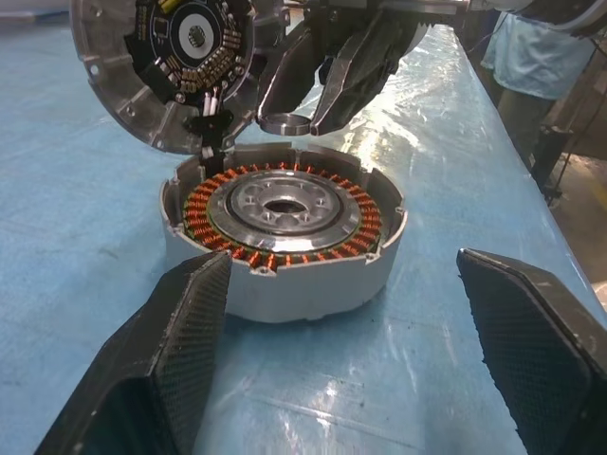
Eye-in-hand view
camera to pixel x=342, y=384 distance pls Roughly 120 millimetres
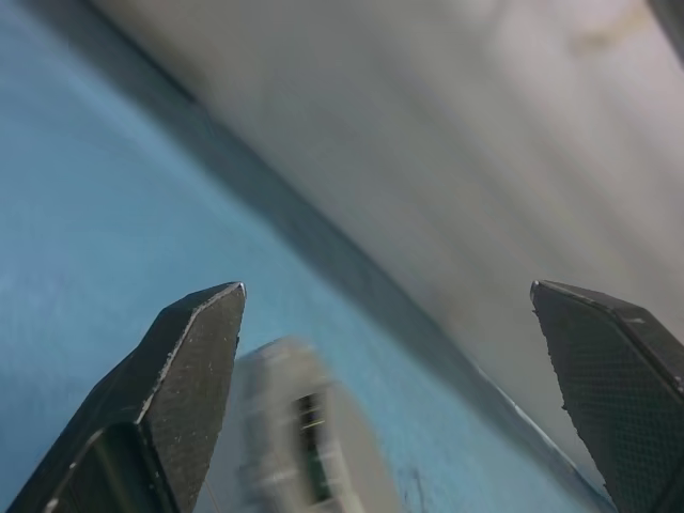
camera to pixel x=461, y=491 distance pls Roughly 355 millimetres
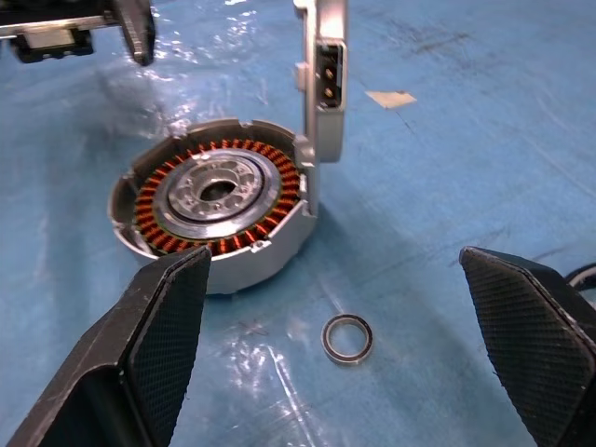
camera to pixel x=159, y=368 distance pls Roughly 68 millimetres
